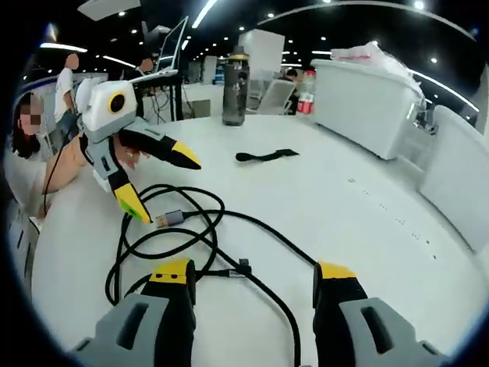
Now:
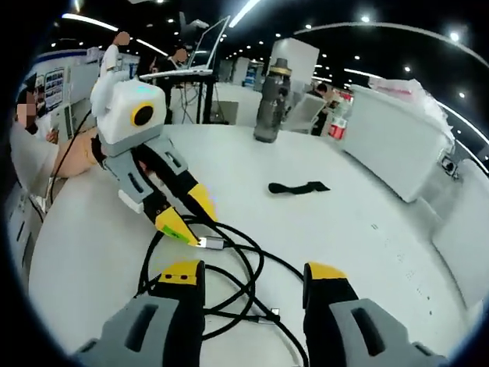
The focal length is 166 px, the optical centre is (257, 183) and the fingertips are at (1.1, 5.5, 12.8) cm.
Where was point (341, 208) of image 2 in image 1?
[314, 169]
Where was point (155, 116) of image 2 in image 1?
[127, 104]
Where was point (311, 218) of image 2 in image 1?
[281, 179]
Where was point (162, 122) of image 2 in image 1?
[134, 110]
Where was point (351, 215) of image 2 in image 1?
[324, 174]
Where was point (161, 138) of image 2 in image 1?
[136, 123]
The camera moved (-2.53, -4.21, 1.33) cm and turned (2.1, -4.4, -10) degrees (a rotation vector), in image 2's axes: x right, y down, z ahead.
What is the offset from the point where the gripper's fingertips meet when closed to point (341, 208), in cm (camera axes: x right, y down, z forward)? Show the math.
In image 1: (314, 169)
Lens distortion: too large to triangulate
Depth ≈ 27.8 cm
Right of the camera ≈ 15.8 cm
Down from the camera ≈ 4.7 cm
Offset = (right, down, depth) - fingertips = (15.8, 4.7, 27.8) - (1.1, 5.5, 12.8) = (14.7, -0.8, 15.0) cm
Between the fingers? no
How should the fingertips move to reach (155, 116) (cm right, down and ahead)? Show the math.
In image 1: (127, 104)
Lens distortion: too large to triangulate
Depth ≈ 14.0 cm
Right of the camera ≈ -10.7 cm
Down from the camera ≈ -7.0 cm
Offset = (right, down, depth) - fingertips = (-10.7, -7.0, 14.0) - (1.1, 5.5, 12.8) = (-11.8, -12.5, 1.2) cm
Between the fingers? no
